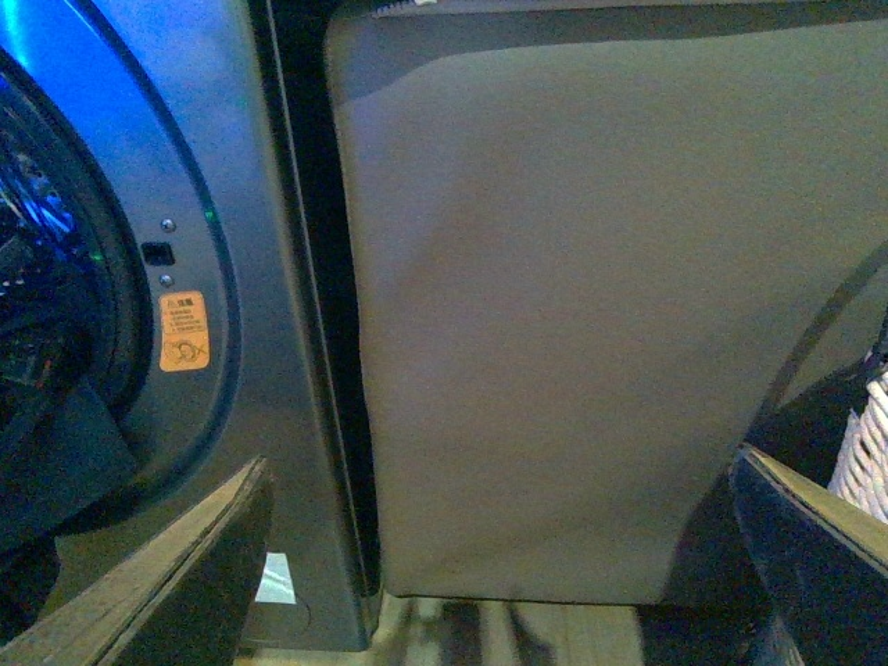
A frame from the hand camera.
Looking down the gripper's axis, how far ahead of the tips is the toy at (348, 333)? This photo doesn't show any toy.
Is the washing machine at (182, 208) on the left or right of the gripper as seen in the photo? left
